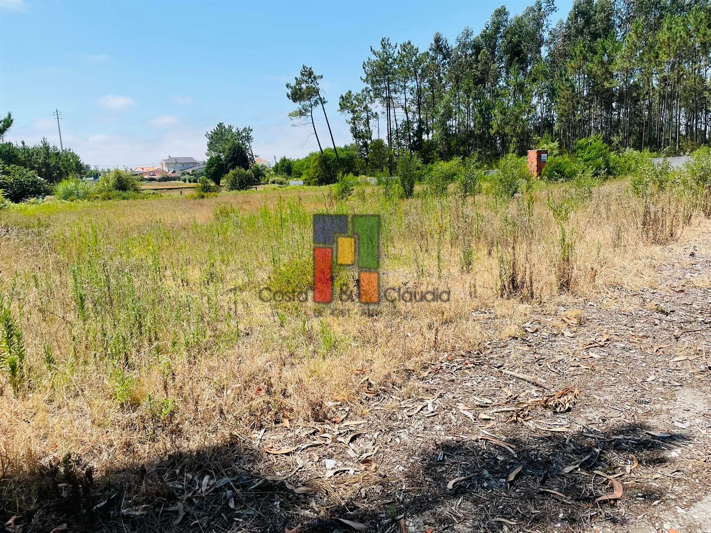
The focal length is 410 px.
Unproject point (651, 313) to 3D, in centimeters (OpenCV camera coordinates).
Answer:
(280, 45, 385)

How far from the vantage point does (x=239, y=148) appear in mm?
57031

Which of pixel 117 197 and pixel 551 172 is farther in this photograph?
pixel 117 197

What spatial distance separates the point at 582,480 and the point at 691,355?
6.17 ft

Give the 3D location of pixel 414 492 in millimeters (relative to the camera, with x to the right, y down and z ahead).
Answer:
(277, 1053, 1896)

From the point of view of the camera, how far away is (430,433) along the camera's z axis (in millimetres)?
2350

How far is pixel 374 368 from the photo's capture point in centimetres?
304

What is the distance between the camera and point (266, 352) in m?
3.33

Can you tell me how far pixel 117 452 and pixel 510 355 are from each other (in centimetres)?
277

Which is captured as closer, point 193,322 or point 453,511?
point 453,511

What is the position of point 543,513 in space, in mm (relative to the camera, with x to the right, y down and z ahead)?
(793, 1046, 1722)

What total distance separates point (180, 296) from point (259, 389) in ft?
7.44

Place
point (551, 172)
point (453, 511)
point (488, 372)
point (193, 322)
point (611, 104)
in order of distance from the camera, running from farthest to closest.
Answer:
1. point (611, 104)
2. point (551, 172)
3. point (193, 322)
4. point (488, 372)
5. point (453, 511)

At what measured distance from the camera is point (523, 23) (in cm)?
4553

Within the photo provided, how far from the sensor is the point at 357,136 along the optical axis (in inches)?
1668

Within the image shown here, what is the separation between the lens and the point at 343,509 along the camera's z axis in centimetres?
182

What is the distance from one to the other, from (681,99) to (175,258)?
44.8 meters

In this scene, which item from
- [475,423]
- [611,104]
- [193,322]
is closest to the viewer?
[475,423]

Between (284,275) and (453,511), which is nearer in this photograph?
(453,511)

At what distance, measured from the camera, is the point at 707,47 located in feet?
96.9

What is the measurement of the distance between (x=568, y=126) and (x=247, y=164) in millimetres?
41418

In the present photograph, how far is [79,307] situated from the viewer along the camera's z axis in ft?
11.4

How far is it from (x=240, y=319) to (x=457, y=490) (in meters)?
2.80
